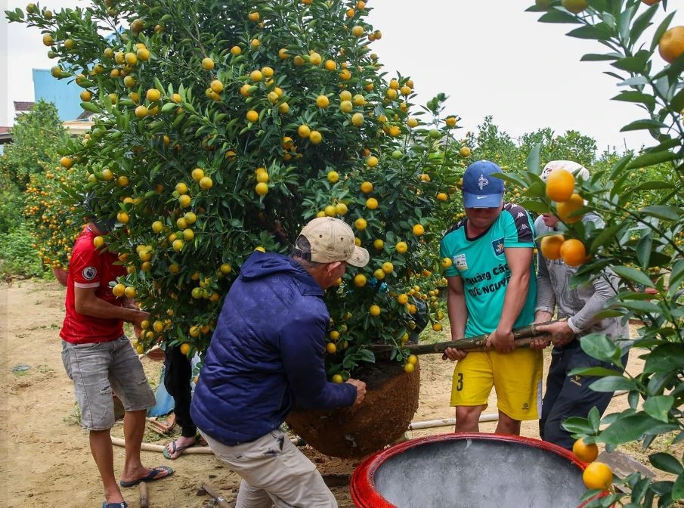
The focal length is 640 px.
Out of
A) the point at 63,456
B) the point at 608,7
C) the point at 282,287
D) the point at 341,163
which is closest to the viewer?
the point at 608,7

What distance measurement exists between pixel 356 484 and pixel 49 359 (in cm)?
604

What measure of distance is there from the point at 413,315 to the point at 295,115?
1290 millimetres

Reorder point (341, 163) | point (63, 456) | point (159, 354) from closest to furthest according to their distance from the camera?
1. point (341, 163)
2. point (63, 456)
3. point (159, 354)

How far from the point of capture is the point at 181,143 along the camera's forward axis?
9.37 feet

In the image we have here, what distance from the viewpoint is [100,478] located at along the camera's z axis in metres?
4.21

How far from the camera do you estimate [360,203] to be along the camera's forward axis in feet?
9.44

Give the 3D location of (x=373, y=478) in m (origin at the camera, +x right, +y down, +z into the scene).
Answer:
(0.11, 0.77, 2.19)

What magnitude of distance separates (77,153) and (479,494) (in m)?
2.25

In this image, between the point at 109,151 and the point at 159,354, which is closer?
the point at 109,151

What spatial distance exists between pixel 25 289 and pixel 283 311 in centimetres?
1109

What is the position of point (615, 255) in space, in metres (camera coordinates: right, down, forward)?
(0.60, 0.00, 1.40)

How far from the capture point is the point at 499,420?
137 inches

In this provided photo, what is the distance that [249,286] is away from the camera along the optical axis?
2531mm

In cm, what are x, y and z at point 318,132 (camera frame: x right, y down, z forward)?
(-10, -53, 280)

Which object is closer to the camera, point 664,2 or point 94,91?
point 664,2

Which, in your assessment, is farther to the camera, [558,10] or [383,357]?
[383,357]

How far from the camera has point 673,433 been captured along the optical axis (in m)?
4.21

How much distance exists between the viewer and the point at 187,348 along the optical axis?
9.94ft

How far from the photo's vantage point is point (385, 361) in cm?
340

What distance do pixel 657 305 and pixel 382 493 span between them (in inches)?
53.1

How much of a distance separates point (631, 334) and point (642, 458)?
309cm

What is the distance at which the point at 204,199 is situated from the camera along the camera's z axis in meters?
2.76
